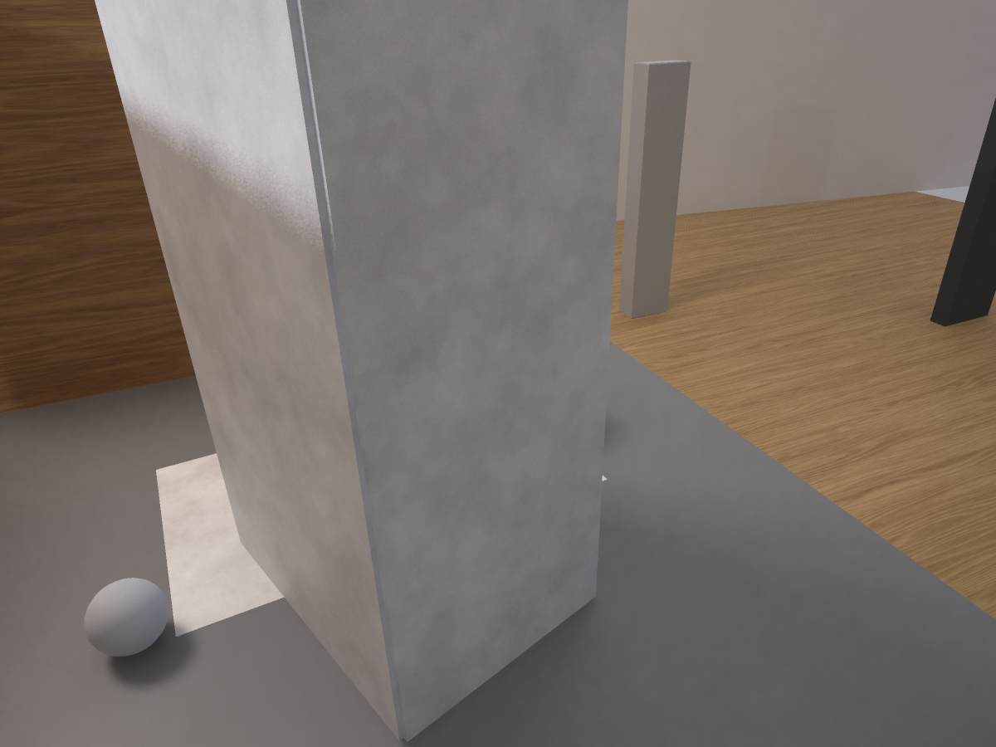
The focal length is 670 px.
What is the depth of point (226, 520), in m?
0.66
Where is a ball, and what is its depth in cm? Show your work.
Pixel: (126, 617)
Endpoints: (100, 590), (152, 643)
Apparent size = √((152 − 100)² + (643 − 590)²) = 74 px
Physical size ≈ 5.5 cm
Distance = focal length × physical size / apparent size = 670 × 5.5 / 74 = 49.8 cm
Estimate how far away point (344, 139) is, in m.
0.28
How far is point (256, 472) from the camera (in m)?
0.50
